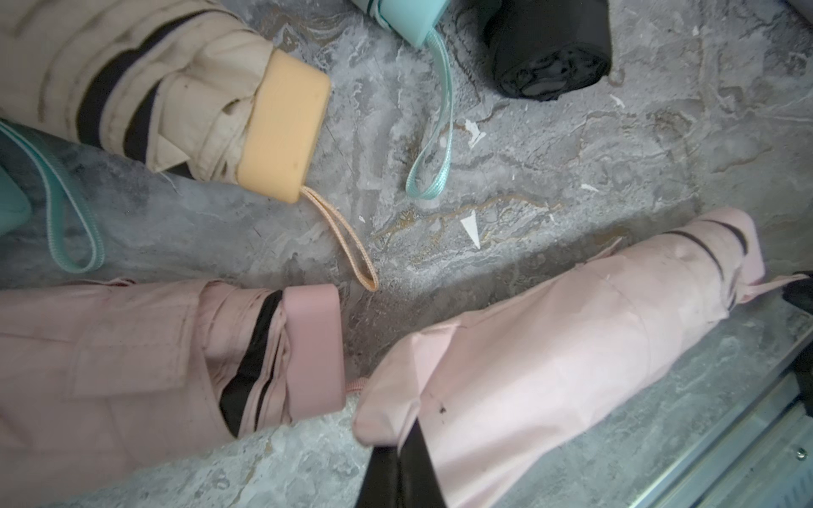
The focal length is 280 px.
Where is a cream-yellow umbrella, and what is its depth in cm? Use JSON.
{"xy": [175, 87], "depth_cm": 9.1}
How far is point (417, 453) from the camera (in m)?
0.07
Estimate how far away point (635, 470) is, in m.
0.20
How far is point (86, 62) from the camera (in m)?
0.08
